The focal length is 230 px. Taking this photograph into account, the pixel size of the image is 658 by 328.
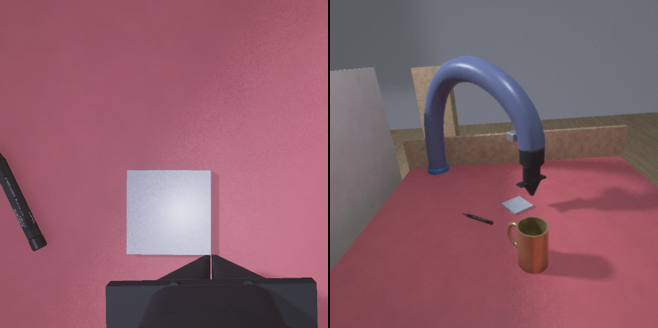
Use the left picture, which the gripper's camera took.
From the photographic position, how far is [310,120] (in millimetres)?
170

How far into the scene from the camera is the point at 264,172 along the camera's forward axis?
7.01 inches

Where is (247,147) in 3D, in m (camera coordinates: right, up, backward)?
(0.070, 0.013, -0.182)

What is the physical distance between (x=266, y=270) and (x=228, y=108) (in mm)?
139

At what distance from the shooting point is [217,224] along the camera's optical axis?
0.613 ft

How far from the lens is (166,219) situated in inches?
7.45

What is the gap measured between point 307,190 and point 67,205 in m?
0.20

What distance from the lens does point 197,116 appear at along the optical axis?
0.19 m

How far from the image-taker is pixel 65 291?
21.5 cm

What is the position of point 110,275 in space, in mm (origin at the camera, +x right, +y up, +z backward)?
(-43, -95, -207)

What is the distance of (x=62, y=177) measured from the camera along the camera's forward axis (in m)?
0.22

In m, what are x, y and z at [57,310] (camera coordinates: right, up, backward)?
(-0.086, -0.125, -0.217)

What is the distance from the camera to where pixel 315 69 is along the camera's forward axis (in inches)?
6.65

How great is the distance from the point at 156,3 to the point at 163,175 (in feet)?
0.48

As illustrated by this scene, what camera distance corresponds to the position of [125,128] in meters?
0.20
